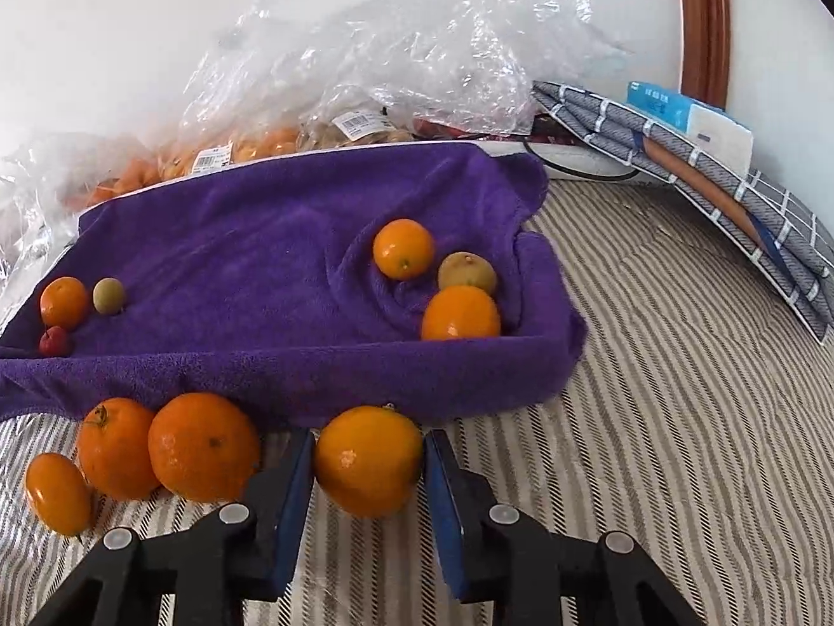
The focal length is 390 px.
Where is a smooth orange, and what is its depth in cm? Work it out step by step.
Pixel: (461, 311)
Opposite edges: (424, 313), (497, 309)
Size in pixels = √((497 - 424)² + (313 - 309)²) = 73 px
Physical size ≈ 2.8 cm
Distance = focal length · physical size / size in pixels = 390 · 2.8 / 73 = 15.0 cm
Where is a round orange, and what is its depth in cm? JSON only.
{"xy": [203, 446], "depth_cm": 12.1}
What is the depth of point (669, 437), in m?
0.124
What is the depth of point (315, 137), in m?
0.328
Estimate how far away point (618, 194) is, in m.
0.267
